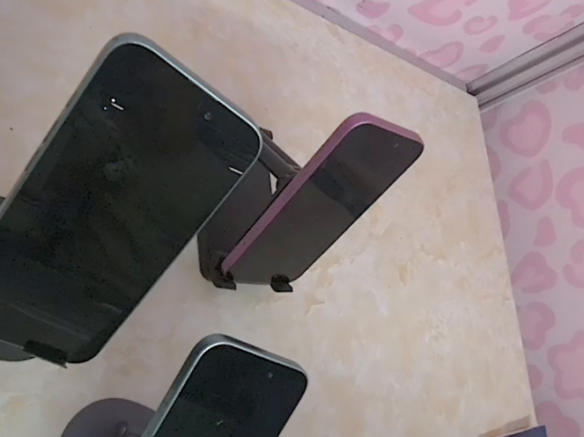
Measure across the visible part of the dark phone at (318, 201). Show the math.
Actual size ≈ 14.8 cm
Edges: (239, 281), (395, 125)
Apparent size = √((395 - 239)² + (281 - 125)²) = 221 px
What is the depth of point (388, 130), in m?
0.34
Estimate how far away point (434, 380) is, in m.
0.59
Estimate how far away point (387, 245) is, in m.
0.58
